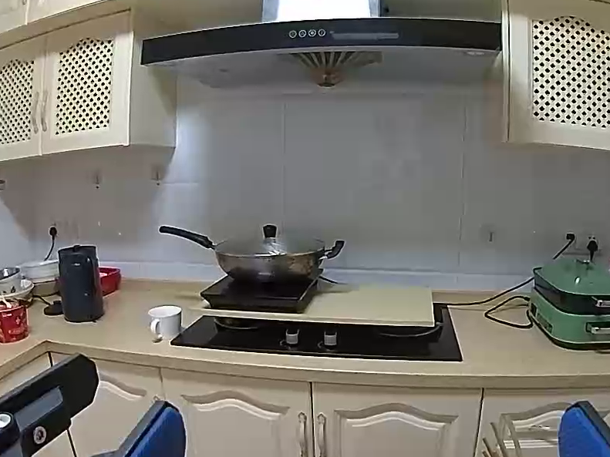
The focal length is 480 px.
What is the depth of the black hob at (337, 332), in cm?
131.1
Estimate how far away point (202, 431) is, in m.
1.13
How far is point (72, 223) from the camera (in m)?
1.63
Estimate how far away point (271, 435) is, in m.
1.11
